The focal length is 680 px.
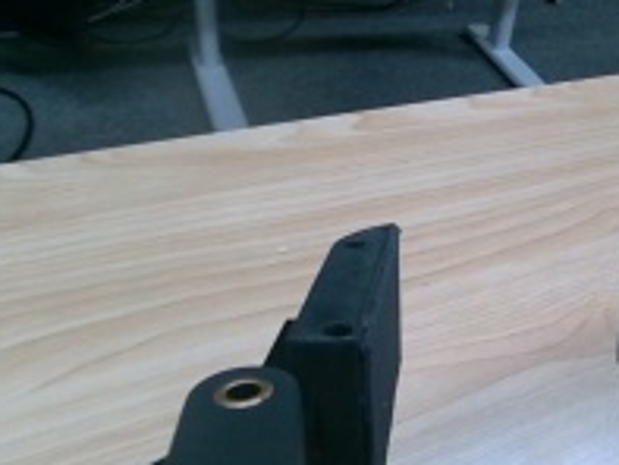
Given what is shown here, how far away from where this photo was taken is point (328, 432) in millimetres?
77

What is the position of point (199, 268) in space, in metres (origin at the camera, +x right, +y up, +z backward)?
(-0.043, -0.015, -0.289)

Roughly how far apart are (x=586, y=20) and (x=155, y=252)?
6.665 feet

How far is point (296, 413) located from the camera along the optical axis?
6.6 centimetres

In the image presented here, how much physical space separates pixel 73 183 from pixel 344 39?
60.14 inches

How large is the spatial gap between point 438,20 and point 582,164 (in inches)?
64.71

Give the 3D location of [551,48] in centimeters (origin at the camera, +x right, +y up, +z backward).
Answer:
(67.7, 52.0, -183.0)

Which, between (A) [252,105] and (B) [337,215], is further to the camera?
(A) [252,105]

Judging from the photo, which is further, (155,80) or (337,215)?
(155,80)

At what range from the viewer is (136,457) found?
227 millimetres

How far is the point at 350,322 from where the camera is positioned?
7.7 centimetres

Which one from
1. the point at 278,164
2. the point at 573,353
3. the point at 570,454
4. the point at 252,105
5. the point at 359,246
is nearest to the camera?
the point at 359,246

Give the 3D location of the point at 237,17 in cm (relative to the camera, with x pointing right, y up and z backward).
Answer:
(-17.5, 55.1, -181.8)

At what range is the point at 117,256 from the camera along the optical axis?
294mm

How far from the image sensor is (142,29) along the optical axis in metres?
1.750

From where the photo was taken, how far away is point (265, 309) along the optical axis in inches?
10.75

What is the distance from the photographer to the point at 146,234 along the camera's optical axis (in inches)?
11.98

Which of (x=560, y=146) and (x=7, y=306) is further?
(x=560, y=146)

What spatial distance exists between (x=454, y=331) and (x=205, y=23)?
1362 millimetres

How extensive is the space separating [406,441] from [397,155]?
0.540 feet

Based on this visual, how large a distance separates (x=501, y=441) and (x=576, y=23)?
200.9cm

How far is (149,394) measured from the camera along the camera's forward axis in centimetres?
24.5

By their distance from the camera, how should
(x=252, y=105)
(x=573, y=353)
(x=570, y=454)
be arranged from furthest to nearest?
(x=252, y=105), (x=573, y=353), (x=570, y=454)
